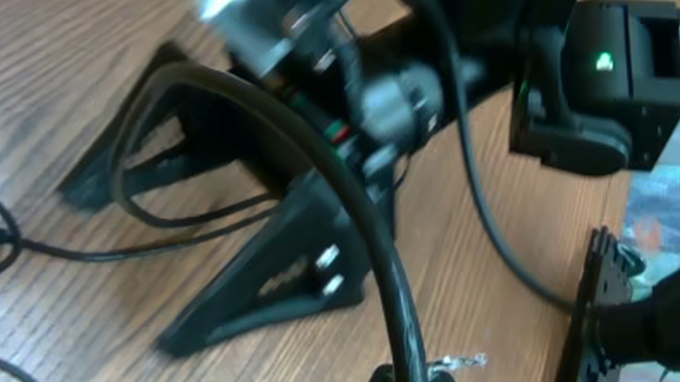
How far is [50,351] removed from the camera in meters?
0.32

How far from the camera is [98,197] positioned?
9.86 inches

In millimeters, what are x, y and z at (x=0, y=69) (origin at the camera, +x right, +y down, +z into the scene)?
(-189, -68, 345)

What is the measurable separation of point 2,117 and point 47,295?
102 mm

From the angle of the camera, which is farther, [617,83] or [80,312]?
[80,312]

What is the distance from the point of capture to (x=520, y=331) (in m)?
0.54

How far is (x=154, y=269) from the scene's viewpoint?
0.36 metres

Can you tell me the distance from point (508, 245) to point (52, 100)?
41.8 cm

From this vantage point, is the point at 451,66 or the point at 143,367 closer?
the point at 451,66

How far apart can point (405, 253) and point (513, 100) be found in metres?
0.24

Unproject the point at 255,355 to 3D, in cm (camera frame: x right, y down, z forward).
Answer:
(-5.4, 10.8, 37.9)

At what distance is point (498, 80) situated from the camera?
268 millimetres

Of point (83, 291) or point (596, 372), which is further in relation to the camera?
point (596, 372)

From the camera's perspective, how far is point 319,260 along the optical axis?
217 millimetres

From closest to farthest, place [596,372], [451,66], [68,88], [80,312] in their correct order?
[451,66]
[80,312]
[68,88]
[596,372]

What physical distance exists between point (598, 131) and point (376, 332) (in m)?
0.26

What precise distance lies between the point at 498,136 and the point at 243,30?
484 mm

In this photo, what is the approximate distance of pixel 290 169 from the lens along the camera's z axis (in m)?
0.25

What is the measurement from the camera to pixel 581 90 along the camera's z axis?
23.9 cm

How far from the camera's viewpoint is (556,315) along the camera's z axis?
582 millimetres

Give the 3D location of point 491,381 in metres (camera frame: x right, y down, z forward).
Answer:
(0.139, 0.174, 0.496)

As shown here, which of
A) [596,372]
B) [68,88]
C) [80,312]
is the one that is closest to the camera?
[80,312]

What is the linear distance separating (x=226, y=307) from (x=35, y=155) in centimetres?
19.8
